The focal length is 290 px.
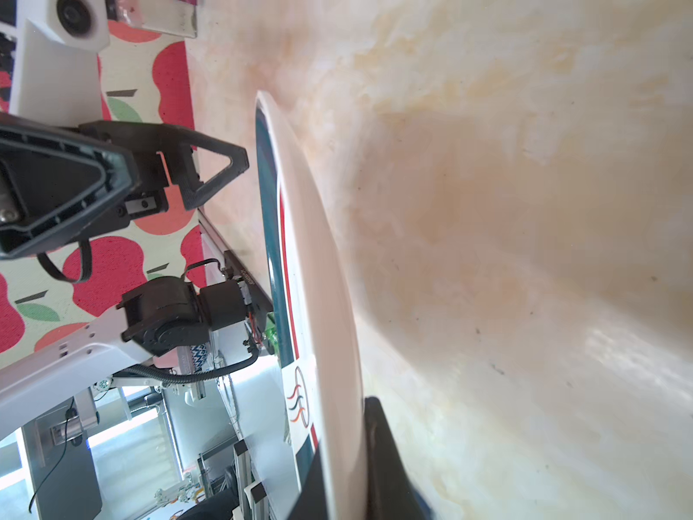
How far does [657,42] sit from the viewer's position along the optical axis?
8.2 cm

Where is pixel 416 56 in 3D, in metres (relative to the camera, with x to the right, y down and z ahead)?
(0.035, -0.096, 0.144)

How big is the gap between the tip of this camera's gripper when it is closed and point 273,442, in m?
0.49

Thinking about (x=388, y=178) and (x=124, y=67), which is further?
(x=124, y=67)

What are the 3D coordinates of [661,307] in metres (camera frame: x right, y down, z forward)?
(0.102, 0.014, 0.093)

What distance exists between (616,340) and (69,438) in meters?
1.05

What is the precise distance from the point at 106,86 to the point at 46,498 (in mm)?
858

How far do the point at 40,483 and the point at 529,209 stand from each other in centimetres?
107.0

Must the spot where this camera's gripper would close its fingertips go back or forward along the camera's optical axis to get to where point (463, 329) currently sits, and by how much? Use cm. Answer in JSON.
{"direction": "forward", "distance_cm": 5.8}

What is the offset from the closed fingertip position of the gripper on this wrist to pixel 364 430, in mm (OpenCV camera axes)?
(2, -10, -25)

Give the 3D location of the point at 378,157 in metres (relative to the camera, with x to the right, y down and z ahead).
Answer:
(0.020, -0.059, 0.178)

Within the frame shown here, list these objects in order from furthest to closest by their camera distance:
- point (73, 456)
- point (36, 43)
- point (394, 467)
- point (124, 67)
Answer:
point (73, 456) → point (124, 67) → point (36, 43) → point (394, 467)

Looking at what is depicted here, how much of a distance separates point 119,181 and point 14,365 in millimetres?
306

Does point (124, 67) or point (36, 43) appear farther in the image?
point (124, 67)

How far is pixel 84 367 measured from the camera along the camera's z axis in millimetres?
322

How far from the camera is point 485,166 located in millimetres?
128

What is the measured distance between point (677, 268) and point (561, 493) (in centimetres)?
10.4

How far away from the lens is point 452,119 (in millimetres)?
136

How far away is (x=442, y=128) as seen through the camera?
0.14 meters

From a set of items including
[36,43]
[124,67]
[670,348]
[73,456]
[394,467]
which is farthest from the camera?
[73,456]

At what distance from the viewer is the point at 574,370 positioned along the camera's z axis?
0.12m

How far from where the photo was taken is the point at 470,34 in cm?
12.2

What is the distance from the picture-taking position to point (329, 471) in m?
0.06

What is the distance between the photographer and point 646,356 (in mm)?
98

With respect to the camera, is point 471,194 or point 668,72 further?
point 471,194

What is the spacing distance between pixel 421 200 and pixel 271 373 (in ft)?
1.22

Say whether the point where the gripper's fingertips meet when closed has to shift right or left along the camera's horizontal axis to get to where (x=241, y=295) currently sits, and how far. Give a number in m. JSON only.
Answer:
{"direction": "left", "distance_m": 0.150}
